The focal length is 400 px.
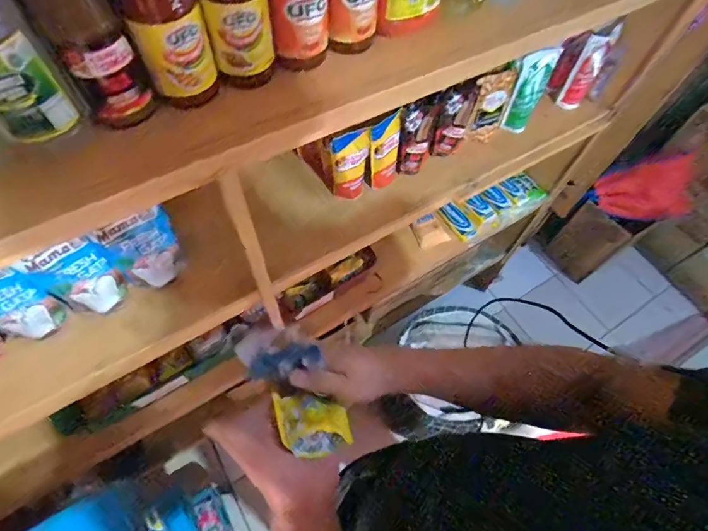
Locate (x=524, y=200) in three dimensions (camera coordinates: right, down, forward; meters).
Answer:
(0.456, -0.175, 1.066)

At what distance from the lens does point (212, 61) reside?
36.6cm

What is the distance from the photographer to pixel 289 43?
0.386 meters

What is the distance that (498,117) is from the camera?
77.2 centimetres

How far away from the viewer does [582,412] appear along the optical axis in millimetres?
414

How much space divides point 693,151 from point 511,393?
1636 mm

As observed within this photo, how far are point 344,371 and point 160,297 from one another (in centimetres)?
34.1

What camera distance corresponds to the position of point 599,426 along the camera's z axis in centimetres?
40.5

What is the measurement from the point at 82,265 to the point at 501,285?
1430mm

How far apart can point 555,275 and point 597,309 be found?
238 millimetres

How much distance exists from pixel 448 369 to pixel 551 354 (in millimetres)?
115

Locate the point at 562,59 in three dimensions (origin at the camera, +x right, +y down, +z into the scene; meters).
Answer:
(0.403, -0.398, 0.767)

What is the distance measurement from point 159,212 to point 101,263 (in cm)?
10.3

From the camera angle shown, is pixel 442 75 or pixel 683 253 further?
pixel 683 253

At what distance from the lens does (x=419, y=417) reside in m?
0.452

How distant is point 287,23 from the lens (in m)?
0.371

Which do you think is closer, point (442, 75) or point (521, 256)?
point (442, 75)

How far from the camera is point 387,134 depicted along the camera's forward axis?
0.654 metres

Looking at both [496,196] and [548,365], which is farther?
[496,196]

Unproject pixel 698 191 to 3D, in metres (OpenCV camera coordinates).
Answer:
(1.450, -0.312, 1.670)

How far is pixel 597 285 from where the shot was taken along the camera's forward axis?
1578mm

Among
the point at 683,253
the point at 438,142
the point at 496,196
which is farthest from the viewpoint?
the point at 683,253

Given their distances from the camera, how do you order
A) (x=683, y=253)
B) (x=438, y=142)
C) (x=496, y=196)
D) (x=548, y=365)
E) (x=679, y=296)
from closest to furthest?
(x=548, y=365) → (x=438, y=142) → (x=496, y=196) → (x=679, y=296) → (x=683, y=253)
